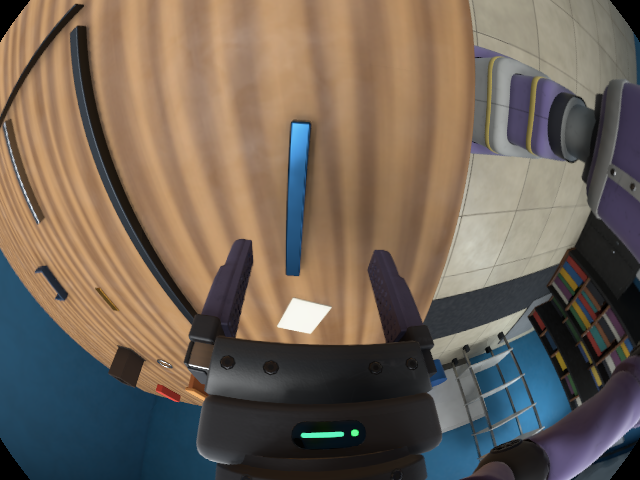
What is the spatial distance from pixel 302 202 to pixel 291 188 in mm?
14

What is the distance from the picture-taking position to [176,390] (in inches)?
23.74

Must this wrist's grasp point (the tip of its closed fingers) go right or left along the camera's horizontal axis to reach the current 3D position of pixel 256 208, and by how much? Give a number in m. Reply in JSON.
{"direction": "left", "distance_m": 0.050}

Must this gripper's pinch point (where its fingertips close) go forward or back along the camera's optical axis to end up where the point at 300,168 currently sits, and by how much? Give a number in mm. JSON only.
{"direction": "forward", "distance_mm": 23}

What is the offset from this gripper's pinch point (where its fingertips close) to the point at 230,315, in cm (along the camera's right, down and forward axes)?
(-3.1, 2.1, -4.8)

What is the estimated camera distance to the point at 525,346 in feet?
8.123

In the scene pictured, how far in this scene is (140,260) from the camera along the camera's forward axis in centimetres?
21.5

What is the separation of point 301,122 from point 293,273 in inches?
5.30

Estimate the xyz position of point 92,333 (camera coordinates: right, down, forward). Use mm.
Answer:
(-655, 269, 374)

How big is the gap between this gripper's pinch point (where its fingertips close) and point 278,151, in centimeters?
8.4

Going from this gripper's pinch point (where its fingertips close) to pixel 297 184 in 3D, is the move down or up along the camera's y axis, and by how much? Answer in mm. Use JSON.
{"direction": "up", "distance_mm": 49}

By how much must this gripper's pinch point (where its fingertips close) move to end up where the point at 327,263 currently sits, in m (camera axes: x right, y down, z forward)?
(0.012, 0.014, 0.096)

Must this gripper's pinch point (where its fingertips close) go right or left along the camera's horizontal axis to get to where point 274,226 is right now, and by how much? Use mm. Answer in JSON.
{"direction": "left", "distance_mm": 36}

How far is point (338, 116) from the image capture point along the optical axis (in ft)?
0.472

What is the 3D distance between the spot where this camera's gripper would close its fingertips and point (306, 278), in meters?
0.113

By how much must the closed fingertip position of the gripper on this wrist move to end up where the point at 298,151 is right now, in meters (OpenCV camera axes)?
(-0.011, -0.069, 0.015)

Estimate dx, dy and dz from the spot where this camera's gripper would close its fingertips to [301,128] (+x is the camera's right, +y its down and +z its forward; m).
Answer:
(-0.008, -0.082, 0.006)

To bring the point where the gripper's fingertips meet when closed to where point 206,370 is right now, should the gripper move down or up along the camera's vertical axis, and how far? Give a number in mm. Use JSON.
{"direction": "down", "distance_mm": 35}

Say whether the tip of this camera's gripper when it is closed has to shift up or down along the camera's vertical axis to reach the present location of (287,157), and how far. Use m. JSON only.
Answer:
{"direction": "up", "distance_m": 0.071}
